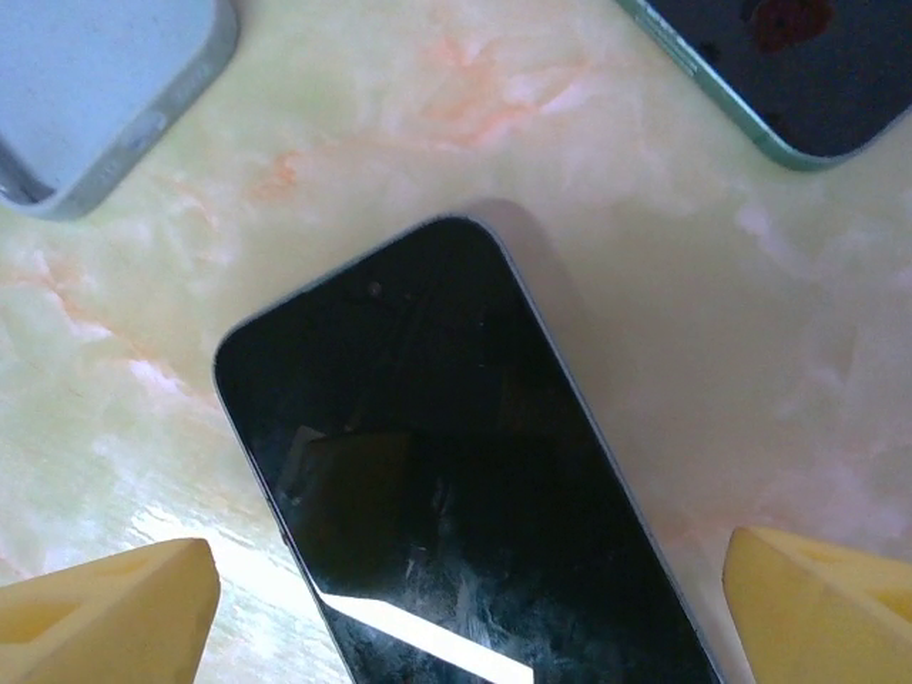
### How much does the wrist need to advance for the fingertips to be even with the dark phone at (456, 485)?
Approximately 2.2 cm.

